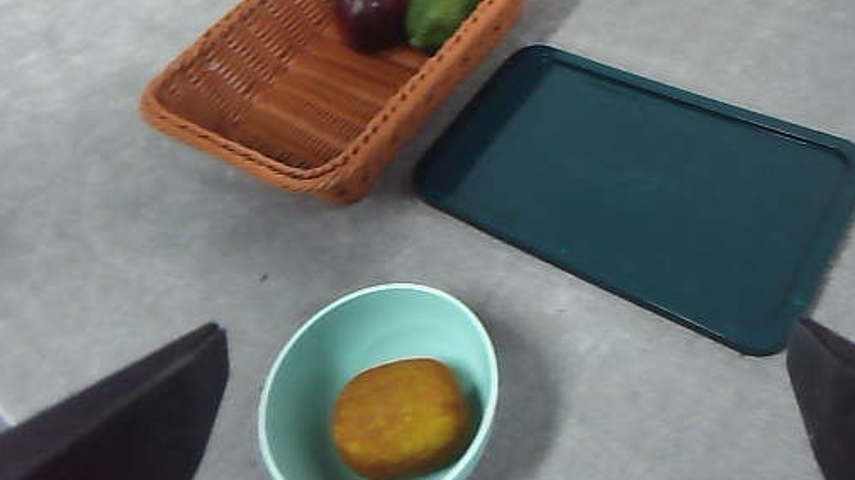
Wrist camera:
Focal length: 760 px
**Question:** So how far away from us is the plate in this picture? Use a full sentence.
**Answer:** Relative to the camera, the plate sits at a depth of 19 in.

**Question:** How wide does the golden oval fruit measure? Tell me briefly.
**Answer:** In reality, the golden oval fruit is 3 in wide.

**Question:** Give the true size of the plate along its longest axis. Use a full sentence.
**Answer:** The span of the plate along its longest direction is 11 in.

**Question:** How far is the dark purple fruit at [367, 7] from me, looking through this camera? Use a full sentence.
**Answer:** The dark purple fruit at [367, 7] lies at roughly 22 in from the camera.

**Question:** Out of the bowl and the green fruit at [445, 7], which one is the farther away? Use a full sentence.
**Answer:** Between the bowl and the green fruit at [445, 7], the greater distance from the camera belongs to the green fruit.

